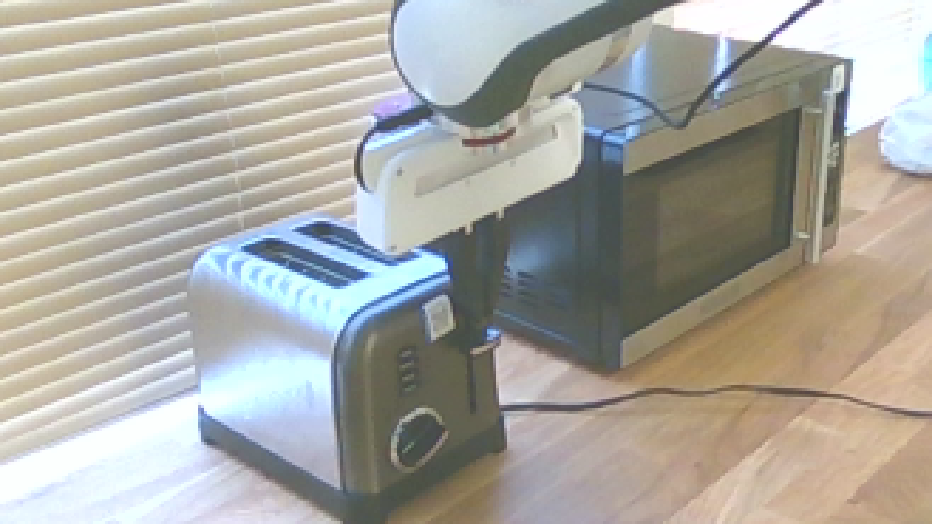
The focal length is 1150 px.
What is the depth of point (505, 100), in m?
0.65
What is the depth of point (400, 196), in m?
0.79
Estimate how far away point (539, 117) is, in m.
0.84
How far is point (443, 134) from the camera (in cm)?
79.6
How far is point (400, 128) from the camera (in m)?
0.79
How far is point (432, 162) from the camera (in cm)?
79.5
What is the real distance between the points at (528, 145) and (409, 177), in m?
0.12
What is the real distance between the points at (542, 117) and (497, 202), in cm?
7.2
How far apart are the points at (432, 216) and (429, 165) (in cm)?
3.9
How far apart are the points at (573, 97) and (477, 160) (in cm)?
9.3
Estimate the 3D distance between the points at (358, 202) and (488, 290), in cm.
15.4
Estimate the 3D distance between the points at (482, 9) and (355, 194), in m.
0.22
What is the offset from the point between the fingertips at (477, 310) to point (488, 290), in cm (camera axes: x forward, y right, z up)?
-0.7, 1.0, 1.6
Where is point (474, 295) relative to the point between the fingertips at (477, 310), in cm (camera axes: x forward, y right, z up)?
-2.7, 0.1, 1.0
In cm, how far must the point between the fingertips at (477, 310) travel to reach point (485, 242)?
6.1
